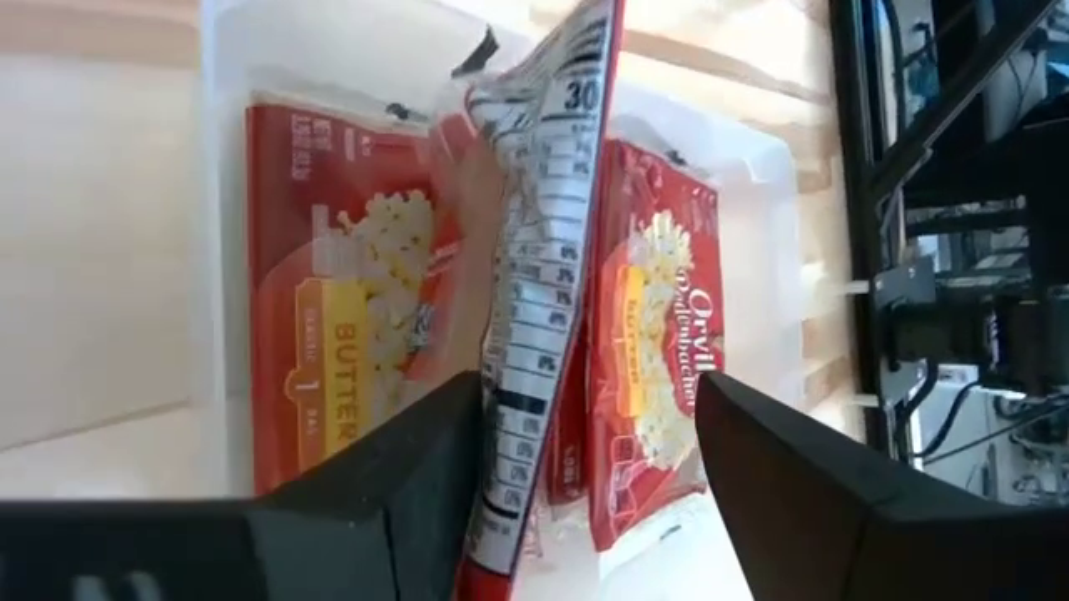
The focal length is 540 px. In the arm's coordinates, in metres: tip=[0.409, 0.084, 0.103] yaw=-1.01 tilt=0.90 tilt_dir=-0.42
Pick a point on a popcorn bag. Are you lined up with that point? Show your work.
Popcorn bag: pixel (538, 284)
Where the gripper would land if it went straight down: (382, 379)
Offset right in the image ≈ -0.021 m (as if seen from straight overhead; perspective puts the point's pixel right of the landing spot)
Offset up in the image ≈ 0.020 m
Image right, in the arm's axes = (cos(yaw), sin(yaw)) = (cos(-1.01), sin(-1.01)) = (0.532, -0.847)
Image up, in the arm's axes = (-sin(yaw), cos(yaw)) = (0.847, 0.532)
Move = offset right · image right + offset up · image up = -0.021 · (0.532, -0.847) + 0.020 · (0.847, 0.532) = (0.006, 0.028) m
New position = tip + move = (0.409, 0.084) + (0.006, 0.028) = (0.415, 0.112) m
Distance to move = √(0.006² + 0.028²) = 0.029 m
Lined up (within 0.02 m)? 0.029 ≥ 0.02, so no
